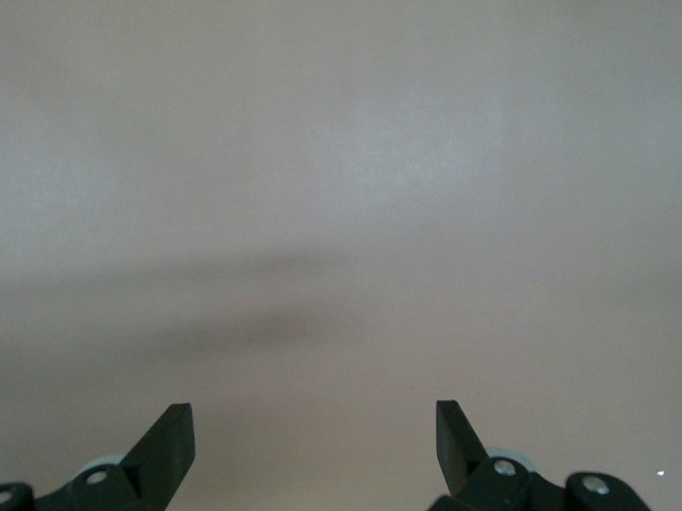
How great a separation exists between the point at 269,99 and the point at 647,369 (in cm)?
65.9

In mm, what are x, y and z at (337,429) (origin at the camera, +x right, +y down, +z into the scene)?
(-10, 255, 608)

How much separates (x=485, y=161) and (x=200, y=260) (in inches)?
16.20

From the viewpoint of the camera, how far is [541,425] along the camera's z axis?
1.993 feet

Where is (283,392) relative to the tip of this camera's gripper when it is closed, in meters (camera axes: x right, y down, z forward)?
(-0.076, 0.137, 0.436)

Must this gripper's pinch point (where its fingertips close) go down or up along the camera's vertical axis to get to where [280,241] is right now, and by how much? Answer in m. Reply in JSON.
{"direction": "up", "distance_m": 0.082}

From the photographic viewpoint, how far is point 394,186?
1.831 ft

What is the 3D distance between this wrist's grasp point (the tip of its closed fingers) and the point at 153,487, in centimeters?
6.3

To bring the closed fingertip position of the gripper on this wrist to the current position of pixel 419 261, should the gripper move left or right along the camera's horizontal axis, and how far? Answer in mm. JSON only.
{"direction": "right", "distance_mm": 115}

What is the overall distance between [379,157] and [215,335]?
0.340 meters

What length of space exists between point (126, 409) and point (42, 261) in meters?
0.243

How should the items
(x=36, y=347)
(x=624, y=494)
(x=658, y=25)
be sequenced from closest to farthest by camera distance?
(x=624, y=494) < (x=658, y=25) < (x=36, y=347)

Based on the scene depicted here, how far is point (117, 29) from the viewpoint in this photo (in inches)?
20.83

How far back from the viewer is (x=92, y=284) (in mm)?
576

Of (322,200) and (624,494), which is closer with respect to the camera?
(624,494)

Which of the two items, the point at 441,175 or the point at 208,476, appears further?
the point at 208,476

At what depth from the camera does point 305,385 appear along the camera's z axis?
0.598m

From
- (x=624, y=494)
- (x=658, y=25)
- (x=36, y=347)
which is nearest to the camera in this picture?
(x=624, y=494)

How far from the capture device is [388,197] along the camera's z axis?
1.837 ft

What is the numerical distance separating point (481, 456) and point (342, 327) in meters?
0.475

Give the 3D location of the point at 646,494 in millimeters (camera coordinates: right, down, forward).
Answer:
(461, 362, 624)

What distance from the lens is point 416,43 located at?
53.1cm

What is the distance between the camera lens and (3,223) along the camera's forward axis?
0.564 meters

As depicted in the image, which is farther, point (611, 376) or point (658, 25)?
point (611, 376)

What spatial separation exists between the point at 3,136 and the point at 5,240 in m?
0.140

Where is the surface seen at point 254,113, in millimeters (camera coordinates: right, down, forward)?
(-118, -190, 544)

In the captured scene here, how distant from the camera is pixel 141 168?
21.83 inches
